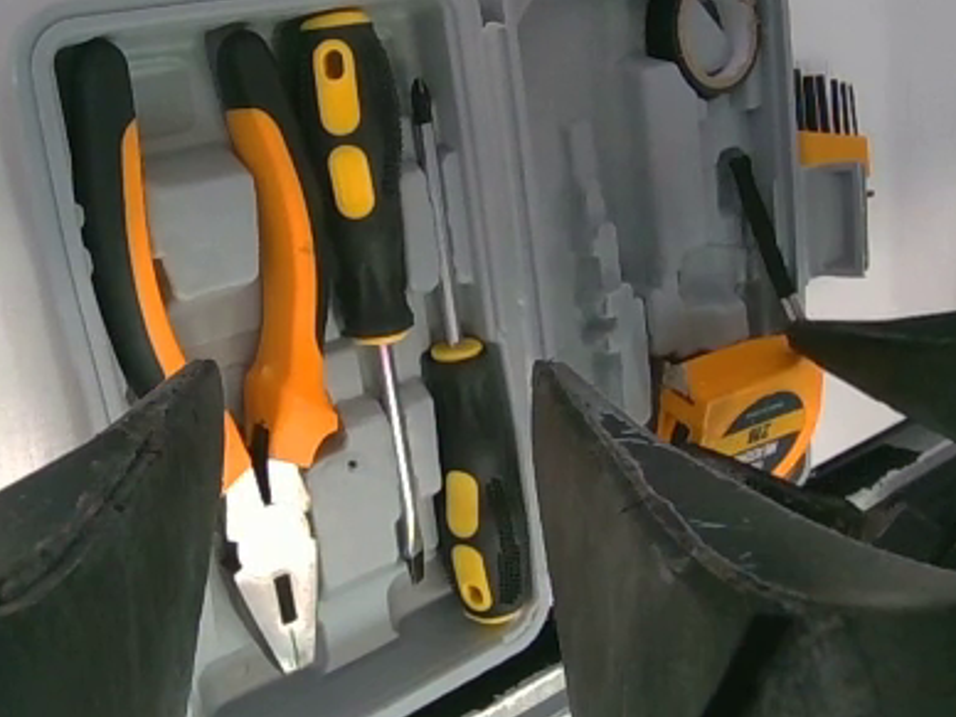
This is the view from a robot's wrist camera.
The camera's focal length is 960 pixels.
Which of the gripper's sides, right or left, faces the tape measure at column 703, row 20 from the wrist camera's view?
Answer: right
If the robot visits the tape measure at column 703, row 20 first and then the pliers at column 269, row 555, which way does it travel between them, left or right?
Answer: left
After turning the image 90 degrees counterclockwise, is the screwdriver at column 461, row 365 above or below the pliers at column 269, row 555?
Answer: above
